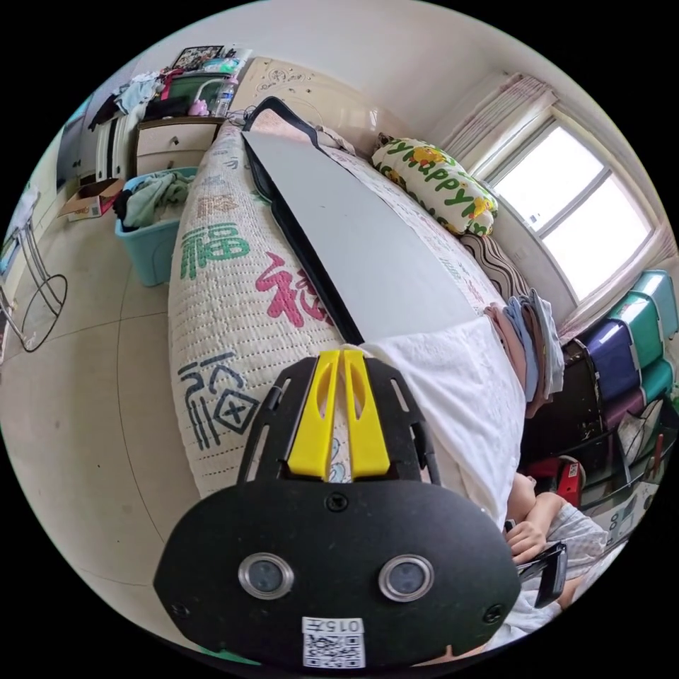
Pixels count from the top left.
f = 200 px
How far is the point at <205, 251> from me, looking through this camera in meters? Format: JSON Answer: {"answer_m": 0.217}
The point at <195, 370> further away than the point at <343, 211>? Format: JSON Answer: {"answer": false}
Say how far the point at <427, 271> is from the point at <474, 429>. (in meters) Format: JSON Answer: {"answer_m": 0.393}
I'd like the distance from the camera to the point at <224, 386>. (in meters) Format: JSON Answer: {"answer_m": 0.160}
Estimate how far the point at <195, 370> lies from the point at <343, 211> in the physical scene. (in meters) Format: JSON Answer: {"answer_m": 0.455}
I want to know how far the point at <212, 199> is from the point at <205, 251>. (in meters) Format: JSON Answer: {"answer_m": 0.183}
